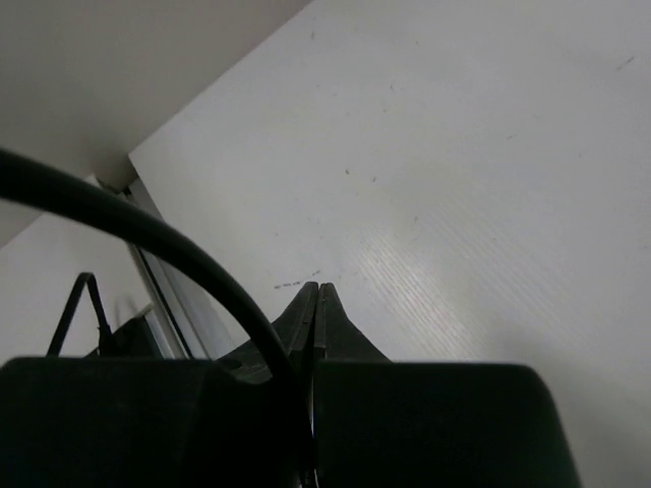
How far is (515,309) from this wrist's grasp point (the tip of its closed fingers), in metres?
0.17

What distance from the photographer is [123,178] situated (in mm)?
454

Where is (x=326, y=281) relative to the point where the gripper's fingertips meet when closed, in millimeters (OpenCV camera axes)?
(-1, 12, 162)

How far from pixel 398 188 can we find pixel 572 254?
0.13 m

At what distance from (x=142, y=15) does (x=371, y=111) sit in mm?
224

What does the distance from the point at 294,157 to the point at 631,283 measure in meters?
0.27

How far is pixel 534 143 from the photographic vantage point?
30.1cm

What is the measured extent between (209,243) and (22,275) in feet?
0.72

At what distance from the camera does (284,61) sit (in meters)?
0.42

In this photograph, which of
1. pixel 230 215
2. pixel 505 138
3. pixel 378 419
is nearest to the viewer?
pixel 378 419

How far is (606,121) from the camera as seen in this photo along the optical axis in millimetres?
290

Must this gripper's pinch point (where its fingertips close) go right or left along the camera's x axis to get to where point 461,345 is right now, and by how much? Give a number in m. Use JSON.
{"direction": "right", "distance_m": 0.089}

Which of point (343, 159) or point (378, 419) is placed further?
point (343, 159)

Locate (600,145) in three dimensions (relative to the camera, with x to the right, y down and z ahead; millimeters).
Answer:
(192, -69, 285)

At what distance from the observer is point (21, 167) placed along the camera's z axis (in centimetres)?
3.8

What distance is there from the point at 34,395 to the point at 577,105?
36.2cm

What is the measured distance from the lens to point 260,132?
0.40m

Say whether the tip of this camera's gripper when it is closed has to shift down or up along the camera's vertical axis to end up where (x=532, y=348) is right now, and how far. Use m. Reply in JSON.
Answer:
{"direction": "down", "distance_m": 0.048}

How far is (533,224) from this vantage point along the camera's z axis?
0.913 ft

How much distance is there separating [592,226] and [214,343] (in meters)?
0.29

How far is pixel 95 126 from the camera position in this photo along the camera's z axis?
0.40 metres

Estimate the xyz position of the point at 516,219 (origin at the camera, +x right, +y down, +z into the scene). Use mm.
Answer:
(129, -16, 283)

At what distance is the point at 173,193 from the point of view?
0.40m

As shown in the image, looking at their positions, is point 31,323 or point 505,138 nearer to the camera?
point 505,138

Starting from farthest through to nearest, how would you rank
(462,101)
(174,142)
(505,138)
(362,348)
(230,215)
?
1. (174,142)
2. (230,215)
3. (462,101)
4. (505,138)
5. (362,348)

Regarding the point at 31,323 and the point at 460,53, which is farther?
the point at 31,323

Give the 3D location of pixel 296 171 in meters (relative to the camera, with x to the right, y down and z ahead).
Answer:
(-0.034, -0.063, 0.362)
